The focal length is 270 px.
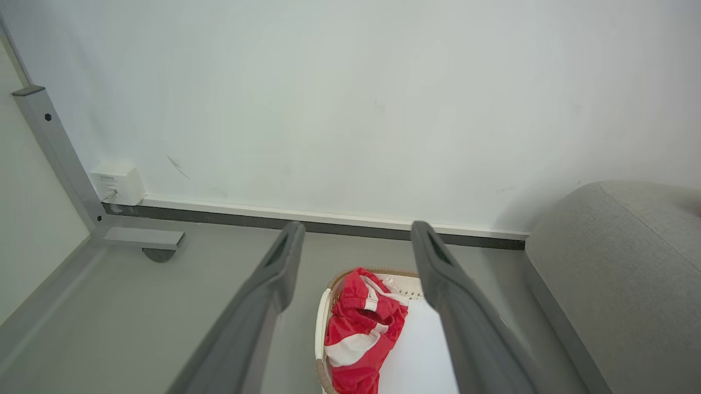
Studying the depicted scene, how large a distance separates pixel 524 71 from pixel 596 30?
0.141m

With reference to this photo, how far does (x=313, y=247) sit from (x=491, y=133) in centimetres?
52.4

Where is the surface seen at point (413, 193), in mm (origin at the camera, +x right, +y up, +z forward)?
(165, 41, 709)

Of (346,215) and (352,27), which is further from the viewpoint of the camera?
(346,215)

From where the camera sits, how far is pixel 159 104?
1.842 ft

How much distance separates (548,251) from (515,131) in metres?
0.283

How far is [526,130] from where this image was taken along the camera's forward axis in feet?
1.985

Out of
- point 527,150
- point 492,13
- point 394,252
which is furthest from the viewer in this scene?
point 394,252

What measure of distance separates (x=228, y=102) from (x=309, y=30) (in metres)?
0.222

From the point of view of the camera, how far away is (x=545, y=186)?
0.699 m

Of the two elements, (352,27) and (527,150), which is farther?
(527,150)

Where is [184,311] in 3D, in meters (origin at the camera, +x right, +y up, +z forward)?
(-0.347, -0.214, 0.551)

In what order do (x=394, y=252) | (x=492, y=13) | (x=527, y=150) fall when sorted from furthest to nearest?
(x=394, y=252) > (x=527, y=150) > (x=492, y=13)

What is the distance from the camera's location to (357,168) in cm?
66.2

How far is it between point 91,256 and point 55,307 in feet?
0.430

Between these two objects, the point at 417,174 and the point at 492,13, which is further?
the point at 417,174

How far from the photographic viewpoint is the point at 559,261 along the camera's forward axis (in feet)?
1.839

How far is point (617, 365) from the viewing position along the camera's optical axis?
41.9cm

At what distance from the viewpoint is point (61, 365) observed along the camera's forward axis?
439mm

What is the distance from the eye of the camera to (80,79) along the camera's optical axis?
526 mm

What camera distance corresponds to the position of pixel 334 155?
0.641 meters

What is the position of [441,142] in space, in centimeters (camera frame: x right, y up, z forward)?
(20.9, 15.4, 62.2)

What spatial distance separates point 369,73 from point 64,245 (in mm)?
694
